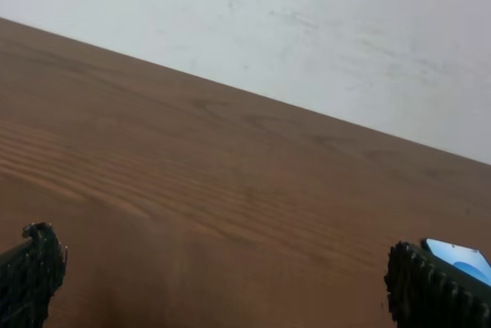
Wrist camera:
forward distance from the jaw tips along the tool axis to the phone - 21.3 cm.
hand lateral shift for the phone - Right: 26.7 cm.
